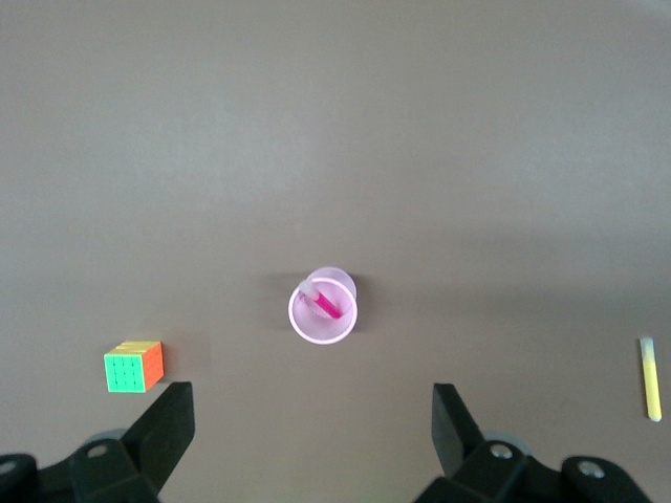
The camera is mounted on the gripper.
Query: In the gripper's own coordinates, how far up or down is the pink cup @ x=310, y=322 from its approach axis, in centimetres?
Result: down 7.1
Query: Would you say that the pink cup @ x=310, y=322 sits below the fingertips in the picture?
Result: no
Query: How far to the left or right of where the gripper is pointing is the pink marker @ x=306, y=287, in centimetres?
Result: left 3.3
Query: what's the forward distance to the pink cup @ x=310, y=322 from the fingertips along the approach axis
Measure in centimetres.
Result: 42.0
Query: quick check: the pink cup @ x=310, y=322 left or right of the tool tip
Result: left
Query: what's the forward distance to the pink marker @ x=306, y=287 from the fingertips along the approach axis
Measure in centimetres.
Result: 37.8
